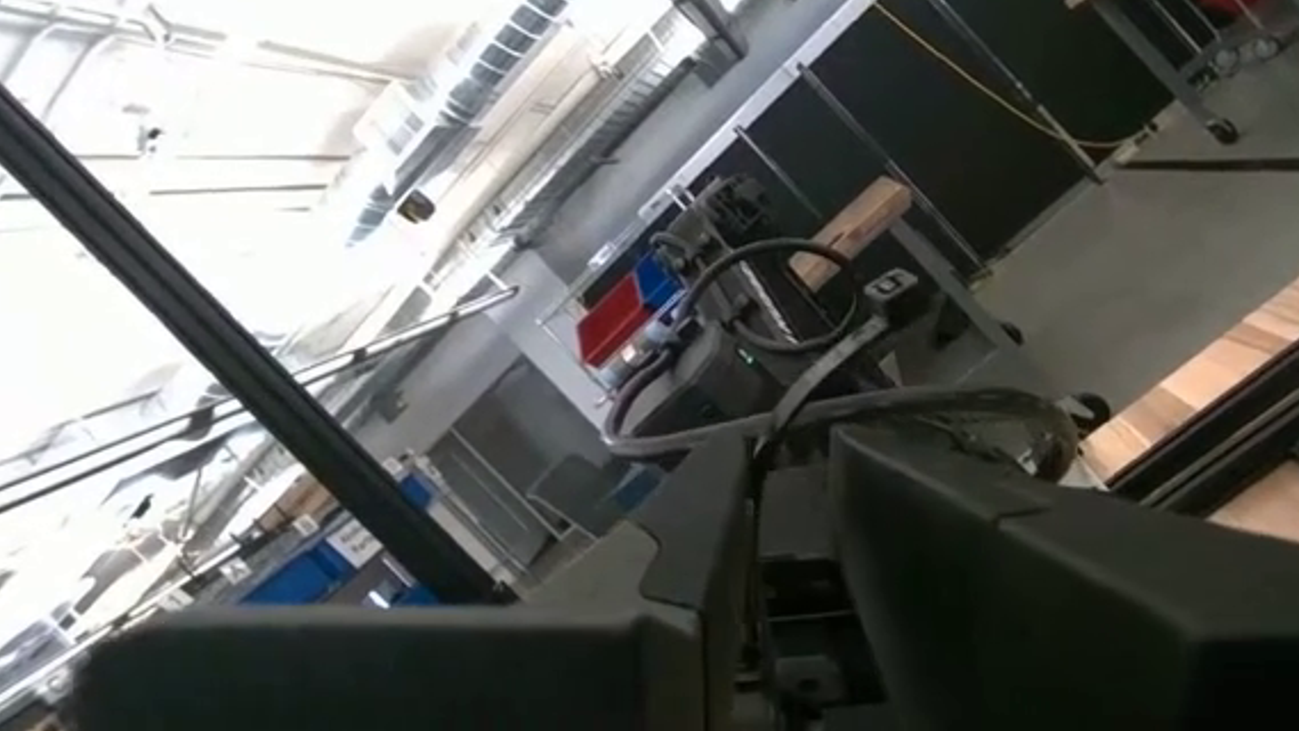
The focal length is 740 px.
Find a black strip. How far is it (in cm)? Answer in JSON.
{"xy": [30, 151], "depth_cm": 59.3}
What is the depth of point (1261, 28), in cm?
324.7
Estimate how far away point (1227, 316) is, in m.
2.25
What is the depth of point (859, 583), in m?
0.09
